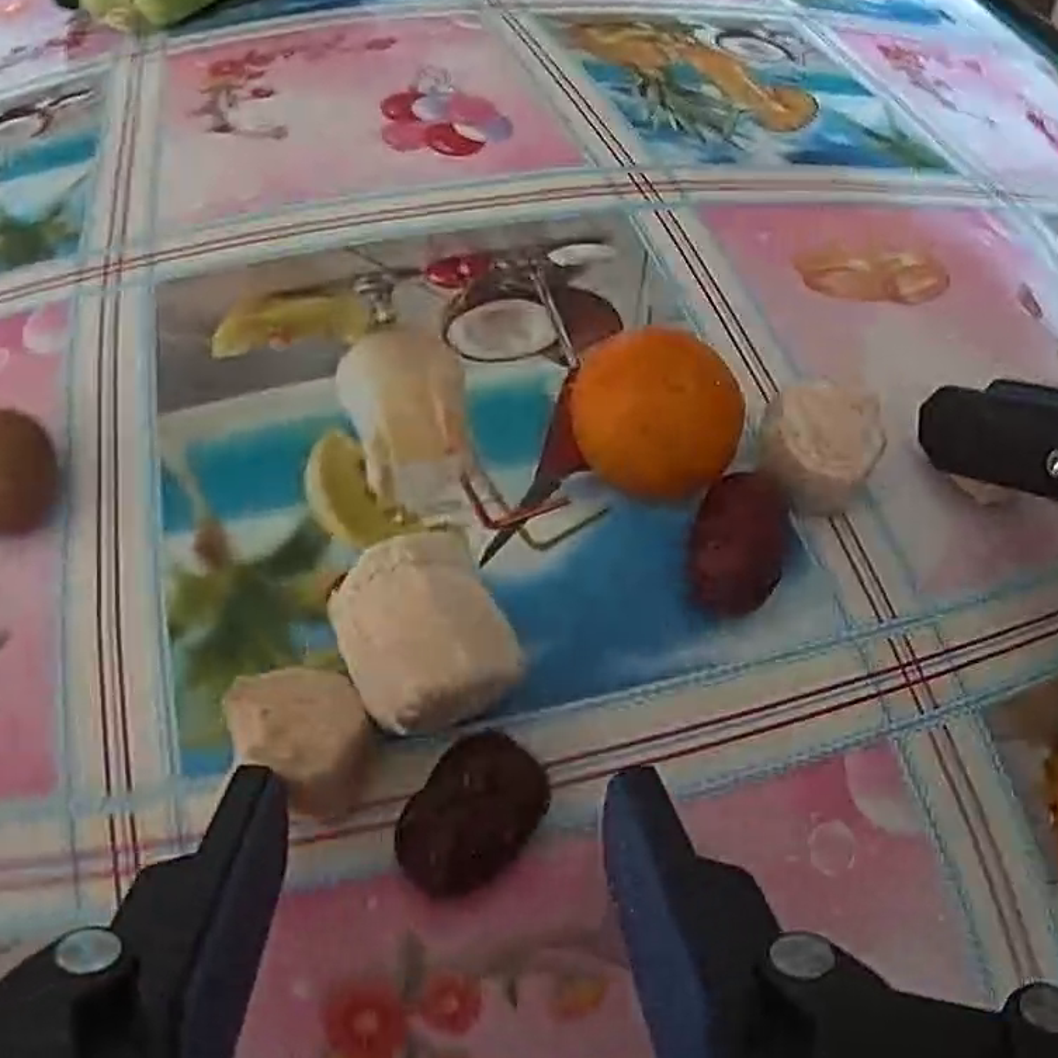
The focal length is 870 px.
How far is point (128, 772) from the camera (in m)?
0.137
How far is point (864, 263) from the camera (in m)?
0.209
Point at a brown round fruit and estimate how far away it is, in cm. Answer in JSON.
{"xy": [0, 458], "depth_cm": 15.1}
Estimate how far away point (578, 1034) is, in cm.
11.5
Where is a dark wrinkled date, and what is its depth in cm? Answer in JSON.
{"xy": [485, 794], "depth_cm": 12.1}
